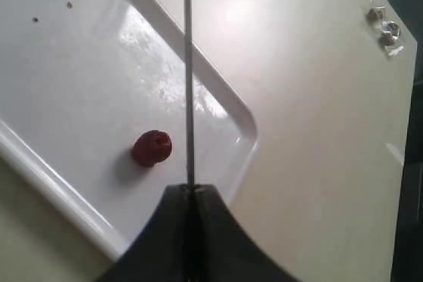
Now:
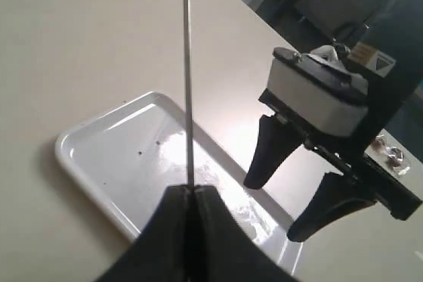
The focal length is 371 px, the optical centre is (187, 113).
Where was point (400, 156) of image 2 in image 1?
[396, 34]
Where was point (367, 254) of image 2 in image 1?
[332, 149]
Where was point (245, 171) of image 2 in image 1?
[199, 50]
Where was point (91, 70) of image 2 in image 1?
out of view
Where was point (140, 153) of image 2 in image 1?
[35, 20]
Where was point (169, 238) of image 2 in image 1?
on the gripper
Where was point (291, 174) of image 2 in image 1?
[262, 54]
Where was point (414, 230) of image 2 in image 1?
[390, 120]
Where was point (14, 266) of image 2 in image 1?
out of view
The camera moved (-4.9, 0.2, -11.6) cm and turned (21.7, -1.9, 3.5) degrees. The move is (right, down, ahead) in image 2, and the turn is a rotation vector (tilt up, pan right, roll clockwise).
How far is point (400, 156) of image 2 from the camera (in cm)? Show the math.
Match in image 1: (396, 34)
Lens distortion: small
Corrected for the turn = (396, 34) rotated by (-21.7, 1.9, -3.5) degrees = (408, 163)
Shift in x = 408 - 400 = 8 px, too small to triangulate
Depth ~ 80.3 cm
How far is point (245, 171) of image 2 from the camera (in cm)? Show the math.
Match in image 1: (199, 50)
Lens distortion: small
Corrected for the turn = (199, 50) rotated by (-21.7, 1.9, -3.5) degrees = (212, 191)
Shift in x = 212 - 245 = -33 px
Pixels from centre = 212 - 187 = 25 px
Depth = (focal length * move right - pixels from centre * move ahead) / shift = (371 * (-4.9) - 25 * (-11.6)) / (-33) = (-1817.9 - (-290)) / (-33) = -1527.9 / (-33) = 46.3 cm
